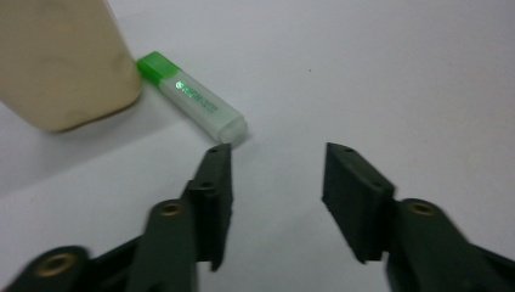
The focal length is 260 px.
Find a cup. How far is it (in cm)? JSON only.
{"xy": [61, 60], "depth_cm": 15.5}
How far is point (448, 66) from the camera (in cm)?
23.3
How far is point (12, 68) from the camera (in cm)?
14.7
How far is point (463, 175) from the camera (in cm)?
16.9
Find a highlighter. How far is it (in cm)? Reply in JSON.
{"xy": [193, 101], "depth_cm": 19.1}
